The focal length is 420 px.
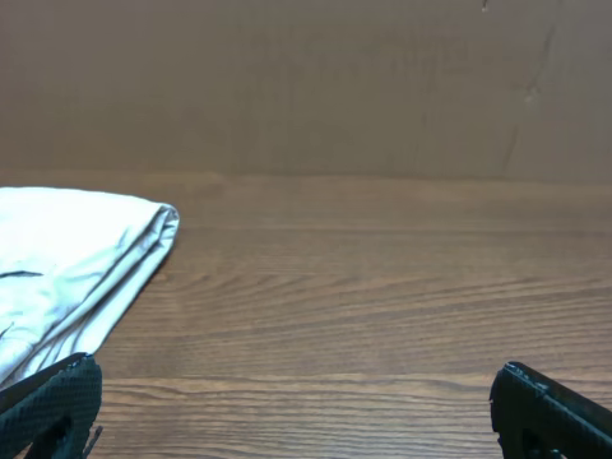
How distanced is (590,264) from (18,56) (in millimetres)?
713

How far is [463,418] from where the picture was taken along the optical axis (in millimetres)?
274

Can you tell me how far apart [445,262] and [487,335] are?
0.105 m

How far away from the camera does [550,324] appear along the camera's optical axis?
36.0 cm

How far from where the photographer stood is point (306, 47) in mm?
522

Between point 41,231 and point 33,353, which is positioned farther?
point 41,231

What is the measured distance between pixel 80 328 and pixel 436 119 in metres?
0.505

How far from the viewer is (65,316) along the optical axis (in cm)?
28.5

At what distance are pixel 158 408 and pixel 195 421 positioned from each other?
0.027 meters

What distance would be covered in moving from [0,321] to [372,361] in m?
0.259

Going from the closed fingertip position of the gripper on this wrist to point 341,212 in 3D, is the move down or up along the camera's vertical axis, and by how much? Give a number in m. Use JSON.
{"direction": "up", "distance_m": 0.055}

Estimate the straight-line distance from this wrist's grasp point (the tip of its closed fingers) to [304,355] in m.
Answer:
0.226

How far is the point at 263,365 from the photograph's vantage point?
11.90 inches

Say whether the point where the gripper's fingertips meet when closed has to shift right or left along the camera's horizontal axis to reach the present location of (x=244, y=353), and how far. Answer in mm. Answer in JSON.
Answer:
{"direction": "left", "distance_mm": 44}

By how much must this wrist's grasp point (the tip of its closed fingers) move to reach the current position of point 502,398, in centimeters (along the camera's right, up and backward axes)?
(4.6, -0.4, 0.3)

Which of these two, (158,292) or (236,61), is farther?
(236,61)

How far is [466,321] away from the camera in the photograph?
35.7cm

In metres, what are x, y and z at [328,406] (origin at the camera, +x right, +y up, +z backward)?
(0.015, -0.118, -0.277)

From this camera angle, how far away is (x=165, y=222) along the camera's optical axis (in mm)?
398

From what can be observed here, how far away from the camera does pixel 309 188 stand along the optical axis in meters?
0.571

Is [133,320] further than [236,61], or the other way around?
[236,61]

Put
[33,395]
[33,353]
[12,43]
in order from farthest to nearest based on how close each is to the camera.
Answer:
[12,43] > [33,353] > [33,395]

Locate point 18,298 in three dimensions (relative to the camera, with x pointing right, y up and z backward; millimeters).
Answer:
(-203, -49, -287)

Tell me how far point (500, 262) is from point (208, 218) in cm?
32.7

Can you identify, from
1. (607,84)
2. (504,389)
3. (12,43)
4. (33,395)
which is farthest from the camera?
(607,84)

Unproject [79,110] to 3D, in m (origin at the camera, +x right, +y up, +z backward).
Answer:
(-0.302, 0.159, -0.546)

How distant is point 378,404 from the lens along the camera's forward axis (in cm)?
27.9
